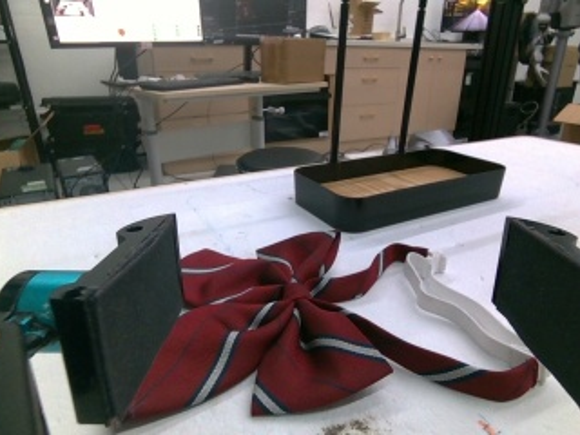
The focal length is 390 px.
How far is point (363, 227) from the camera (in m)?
0.31
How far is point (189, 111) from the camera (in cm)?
234.3
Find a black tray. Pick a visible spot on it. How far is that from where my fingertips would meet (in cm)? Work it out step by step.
Where the fingertips would meet: pixel (335, 239), depth ≈ 11.2 cm
Black tray: pixel (356, 214), depth ≈ 30.6 cm
Ahead = object depth - fingertip depth = 30.6 - 11.2 = 19.4 cm
Right of the fingertips ≈ 3.5 cm
Down from the fingertips ≈ -0.8 cm
Total distance = √(ahead² + right² + down²) = √(19.4² + 3.5² + (-0.8)²) = 19.7 cm
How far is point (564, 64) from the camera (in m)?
3.23
